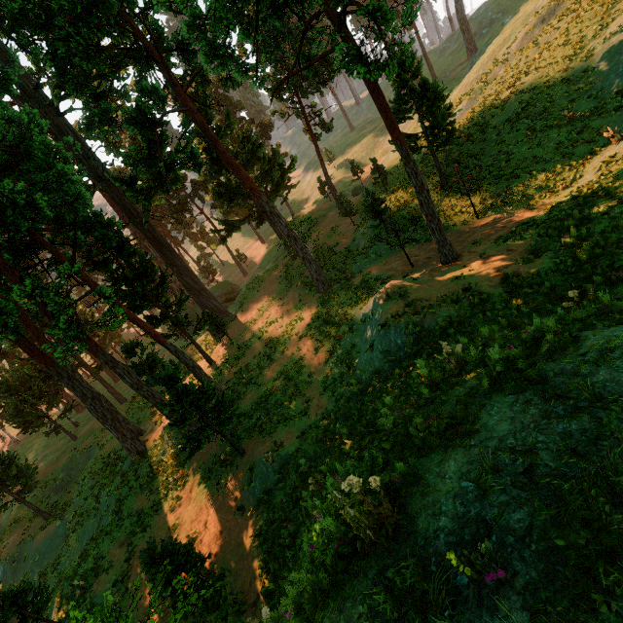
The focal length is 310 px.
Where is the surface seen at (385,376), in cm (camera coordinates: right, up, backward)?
(302, -263, -1264)

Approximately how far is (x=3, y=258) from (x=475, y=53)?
56.6m

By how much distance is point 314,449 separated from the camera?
13250 mm

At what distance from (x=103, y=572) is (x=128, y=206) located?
976 inches

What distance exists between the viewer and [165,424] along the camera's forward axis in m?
21.3

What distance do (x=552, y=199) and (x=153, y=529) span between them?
24533 millimetres

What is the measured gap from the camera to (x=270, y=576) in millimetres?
10680

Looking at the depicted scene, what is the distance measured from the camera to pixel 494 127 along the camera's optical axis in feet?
72.4

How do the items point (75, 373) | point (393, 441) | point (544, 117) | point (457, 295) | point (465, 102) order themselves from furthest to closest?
point (465, 102) > point (75, 373) > point (544, 117) > point (457, 295) > point (393, 441)

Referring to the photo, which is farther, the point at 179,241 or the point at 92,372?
the point at 179,241

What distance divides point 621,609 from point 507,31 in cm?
4254

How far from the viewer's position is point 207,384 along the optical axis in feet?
48.9

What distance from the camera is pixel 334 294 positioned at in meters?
22.9

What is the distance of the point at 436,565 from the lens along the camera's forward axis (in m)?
2.60

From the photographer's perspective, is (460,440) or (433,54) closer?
(460,440)

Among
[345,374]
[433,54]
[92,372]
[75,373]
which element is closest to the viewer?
[345,374]

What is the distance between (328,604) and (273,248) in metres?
48.5

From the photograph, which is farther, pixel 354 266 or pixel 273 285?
pixel 273 285

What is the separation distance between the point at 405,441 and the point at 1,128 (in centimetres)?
2009

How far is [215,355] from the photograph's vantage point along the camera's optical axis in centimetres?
2775

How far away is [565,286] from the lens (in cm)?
955

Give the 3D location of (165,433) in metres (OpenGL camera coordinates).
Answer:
(-9.58, -8.04, -20.50)

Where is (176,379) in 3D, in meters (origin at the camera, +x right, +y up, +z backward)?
(-6.05, -3.03, -13.97)
